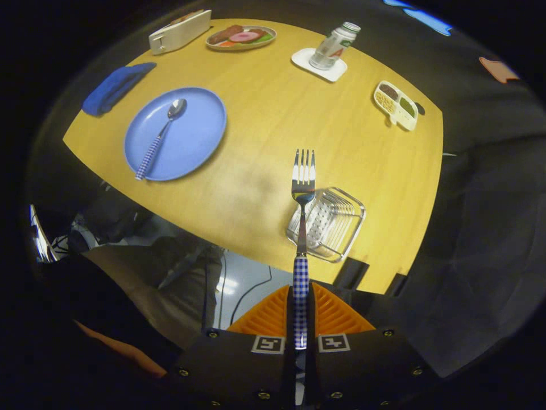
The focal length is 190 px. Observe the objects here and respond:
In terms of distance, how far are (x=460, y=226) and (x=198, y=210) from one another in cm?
79.7

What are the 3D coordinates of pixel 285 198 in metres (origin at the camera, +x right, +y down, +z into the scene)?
(0.021, -0.013, 0.329)

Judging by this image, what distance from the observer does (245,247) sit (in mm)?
317

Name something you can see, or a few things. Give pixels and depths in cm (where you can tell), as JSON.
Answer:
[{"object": "wire cutlery holder", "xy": [331, 224]}, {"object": "fork", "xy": [302, 188]}, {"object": "folded blue cloth", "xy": [115, 85]}, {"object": "blue plate", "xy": [192, 136], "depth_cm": 29.5}, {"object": "yellow table", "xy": [274, 114], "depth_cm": 32.7}, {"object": "white box", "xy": [179, 31]}]

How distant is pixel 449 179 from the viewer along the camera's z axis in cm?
47.4

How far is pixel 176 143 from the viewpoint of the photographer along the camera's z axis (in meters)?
0.290

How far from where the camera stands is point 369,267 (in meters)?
0.352

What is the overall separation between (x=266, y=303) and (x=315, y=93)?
1.442 feet

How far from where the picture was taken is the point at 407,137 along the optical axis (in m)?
0.373

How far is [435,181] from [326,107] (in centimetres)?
39.8

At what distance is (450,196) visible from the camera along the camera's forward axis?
46.2 cm

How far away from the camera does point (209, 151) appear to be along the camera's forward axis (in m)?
0.287

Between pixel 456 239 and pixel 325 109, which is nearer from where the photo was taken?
pixel 325 109

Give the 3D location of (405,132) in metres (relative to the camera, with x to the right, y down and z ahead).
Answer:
(0.343, -0.234, 0.372)

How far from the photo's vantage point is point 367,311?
2.260 ft

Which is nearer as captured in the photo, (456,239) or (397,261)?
(397,261)

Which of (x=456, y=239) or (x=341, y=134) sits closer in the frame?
(x=341, y=134)
